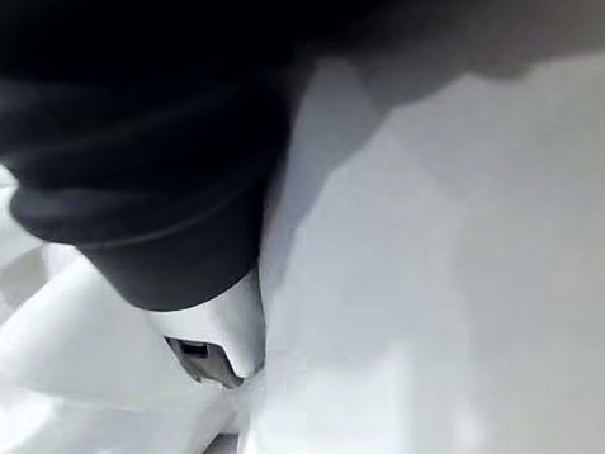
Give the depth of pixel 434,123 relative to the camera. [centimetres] 6.6 centimetres
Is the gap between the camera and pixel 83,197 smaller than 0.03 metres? no
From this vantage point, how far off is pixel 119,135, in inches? 2.1 inches
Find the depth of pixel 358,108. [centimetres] 7.2 centimetres
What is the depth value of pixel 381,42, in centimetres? 7.2 centimetres
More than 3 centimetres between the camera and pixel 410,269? yes
